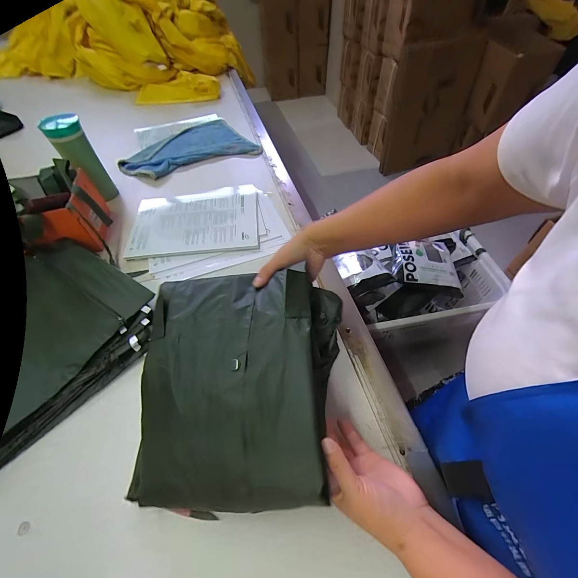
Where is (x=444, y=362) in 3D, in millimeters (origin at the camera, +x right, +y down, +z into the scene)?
(718, 340, 1321)

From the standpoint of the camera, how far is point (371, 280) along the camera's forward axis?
3.175 ft

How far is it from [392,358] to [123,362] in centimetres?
121.2

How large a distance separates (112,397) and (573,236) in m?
0.552

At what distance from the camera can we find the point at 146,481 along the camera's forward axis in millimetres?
338

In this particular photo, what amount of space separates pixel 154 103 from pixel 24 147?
48.4 centimetres

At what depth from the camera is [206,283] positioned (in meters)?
0.430

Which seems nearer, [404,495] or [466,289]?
[404,495]

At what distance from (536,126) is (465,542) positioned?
35.4cm

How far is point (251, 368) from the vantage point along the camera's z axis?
1.099 ft

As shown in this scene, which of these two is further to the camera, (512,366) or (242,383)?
(242,383)

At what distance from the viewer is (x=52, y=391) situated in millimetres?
433

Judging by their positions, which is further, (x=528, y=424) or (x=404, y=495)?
(x=404, y=495)

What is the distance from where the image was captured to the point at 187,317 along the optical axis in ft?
1.270

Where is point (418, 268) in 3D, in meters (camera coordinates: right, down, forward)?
(0.462, -0.075, 1.017)

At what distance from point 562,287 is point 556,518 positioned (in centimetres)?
12.3

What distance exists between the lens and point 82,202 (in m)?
0.572

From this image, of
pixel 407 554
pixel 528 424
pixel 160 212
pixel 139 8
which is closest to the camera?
pixel 528 424

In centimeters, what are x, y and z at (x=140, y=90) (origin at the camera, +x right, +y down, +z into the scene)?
(-57.8, -77.3, 111.4)

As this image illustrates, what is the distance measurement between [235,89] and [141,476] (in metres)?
1.259

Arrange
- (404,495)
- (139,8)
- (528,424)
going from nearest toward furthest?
(528,424) < (404,495) < (139,8)

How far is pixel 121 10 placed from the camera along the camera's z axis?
1.015m

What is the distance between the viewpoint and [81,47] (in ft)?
3.625
